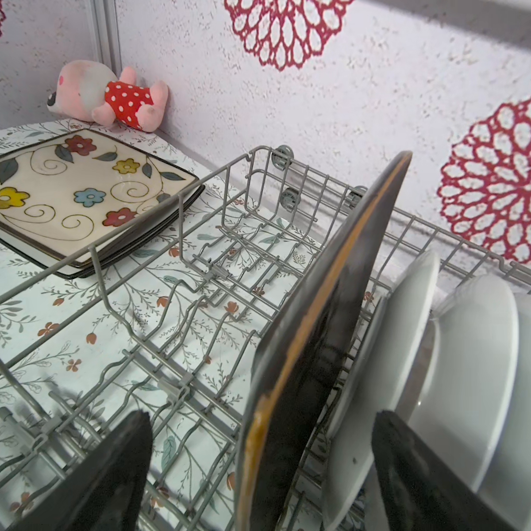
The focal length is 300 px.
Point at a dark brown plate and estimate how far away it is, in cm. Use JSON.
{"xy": [317, 306], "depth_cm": 8.9}
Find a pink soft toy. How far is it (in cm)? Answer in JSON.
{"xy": [94, 96], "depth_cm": 52.7}
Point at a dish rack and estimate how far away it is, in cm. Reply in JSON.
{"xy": [282, 205], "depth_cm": 46.2}
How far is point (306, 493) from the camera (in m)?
0.229
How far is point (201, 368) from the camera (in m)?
0.284
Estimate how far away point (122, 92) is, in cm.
53.5
